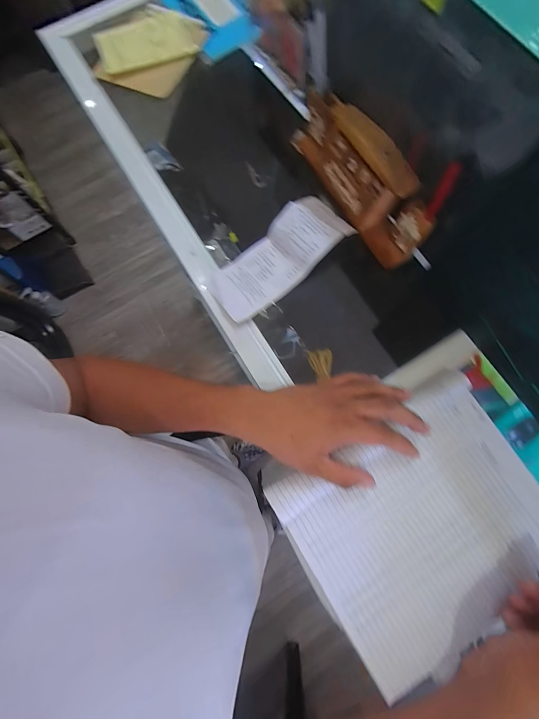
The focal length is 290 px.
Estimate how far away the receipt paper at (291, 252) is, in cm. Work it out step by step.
Edges: (223, 309), (331, 208)
True size ≈ 18.8 cm
Apparent size = √((331 - 223)² + (309 - 208)²) = 148 px
Depth = focal length × true size / apparent size = 290 × 18.8 / 148 = 36.8 cm
